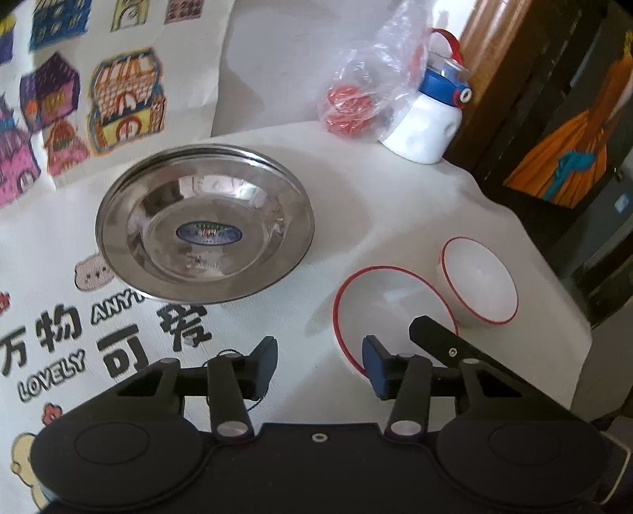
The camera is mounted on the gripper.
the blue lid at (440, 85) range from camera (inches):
11.3
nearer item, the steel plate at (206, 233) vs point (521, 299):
steel plate at (206, 233)
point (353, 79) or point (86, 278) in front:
point (86, 278)
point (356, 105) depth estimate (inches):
12.5
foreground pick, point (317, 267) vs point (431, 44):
point (317, 267)
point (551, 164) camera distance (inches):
23.8
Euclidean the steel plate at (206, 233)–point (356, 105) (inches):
9.6
